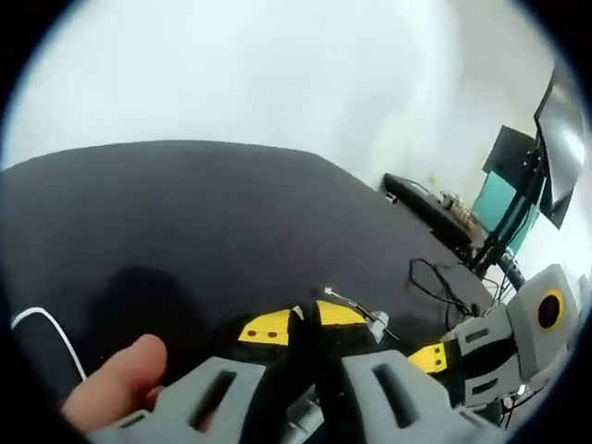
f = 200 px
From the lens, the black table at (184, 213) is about 16 cm away.
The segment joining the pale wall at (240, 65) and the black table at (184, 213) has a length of 32 cm.
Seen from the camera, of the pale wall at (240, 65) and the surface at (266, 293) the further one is the pale wall at (240, 65).
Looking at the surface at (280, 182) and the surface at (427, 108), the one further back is the surface at (427, 108).
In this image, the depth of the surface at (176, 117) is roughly 27 cm.
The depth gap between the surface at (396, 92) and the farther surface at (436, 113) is 39 cm.
